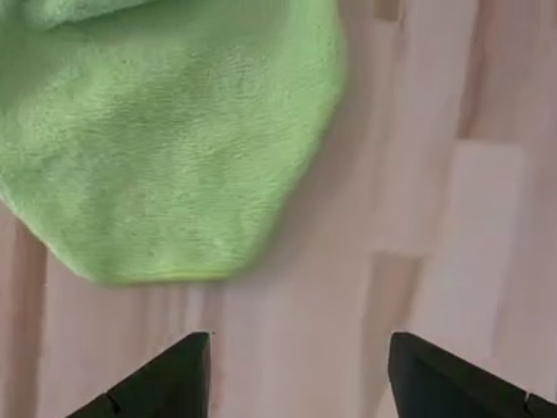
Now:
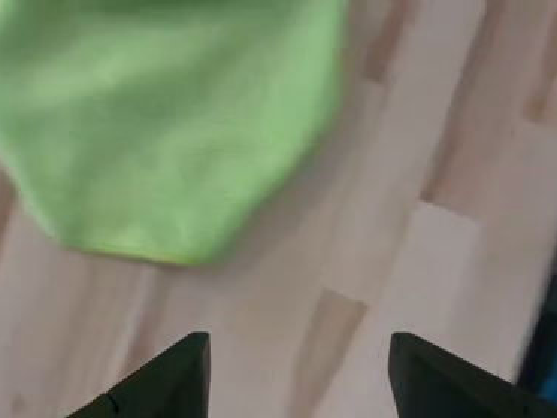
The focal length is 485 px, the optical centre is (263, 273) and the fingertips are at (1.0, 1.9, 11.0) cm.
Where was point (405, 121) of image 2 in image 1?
[427, 57]
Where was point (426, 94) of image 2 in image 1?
[445, 22]
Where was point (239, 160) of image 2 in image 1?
[257, 155]
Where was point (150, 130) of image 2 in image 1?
[155, 145]
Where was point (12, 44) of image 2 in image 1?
out of view
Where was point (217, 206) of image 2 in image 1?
[245, 209]
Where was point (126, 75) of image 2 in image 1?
[115, 94]
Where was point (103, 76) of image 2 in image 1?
[92, 102]
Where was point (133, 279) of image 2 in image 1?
[182, 300]
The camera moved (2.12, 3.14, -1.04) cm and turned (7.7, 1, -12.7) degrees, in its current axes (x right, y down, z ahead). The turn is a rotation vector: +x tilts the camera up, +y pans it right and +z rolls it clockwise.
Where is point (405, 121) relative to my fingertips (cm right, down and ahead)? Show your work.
Match in image 1: (427, 57)
Lens distortion: small
Corrected for the turn = (427, 57) rotated by (-7.7, -1, 12.7) degrees = (445, 169)
Shift in y = 169 - 121 = 48 px
Pixels from centre = 169 - 273 = -104 px
Depth = (focal length * move down - pixels from centre * move ahead) / shift = (485 * 3.14 - (-104) * (-1.04)) / 48 = (1522.9 - 108.16) / 48 = 1414.74 / 48 = 29.5 cm
Right of the camera = (x - centre x) * depth / focal length = (405 - 263) * 29.5 / 485 = 8.6 cm
Down from the camera = (y - centre y) * depth / focal length = (121 - 273) * 29.5 / 485 = -9.2 cm
Offset = (right, down, depth) - fingertips = (8.6, -9.2, 29.5) - (1.0, 1.9, 11.0) = (7.6, -11.1, 18.5) cm
Would the fingertips close on that exact spot? no
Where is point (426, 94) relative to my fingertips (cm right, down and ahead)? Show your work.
Match in image 1: (445, 22)
Lens distortion: small
Corrected for the turn = (445, 22) rotated by (-7.7, -1, 12.7) degrees = (467, 142)
Shift in y = 142 - 94 = 48 px
Pixels from centre = 142 - 273 = -131 px
Depth = (focal length * move down - pixels from centre * move ahead) / shift = (485 * 3.14 - (-131) * (-1.04)) / 48 = (1522.9 - 136.24) / 48 = 1386.66 / 48 = 28.9 cm
Right of the camera = (x - centre x) * depth / focal length = (426 - 263) * 28.9 / 485 = 9.7 cm
Down from the camera = (y - centre y) * depth / focal length = (94 - 273) * 28.9 / 485 = -10.7 cm
Offset = (right, down, depth) - fingertips = (9.7, -10.7, 28.9) - (1.0, 1.9, 11.0) = (8.7, -12.6, 17.9) cm
Would the fingertips close on that exact spot? no
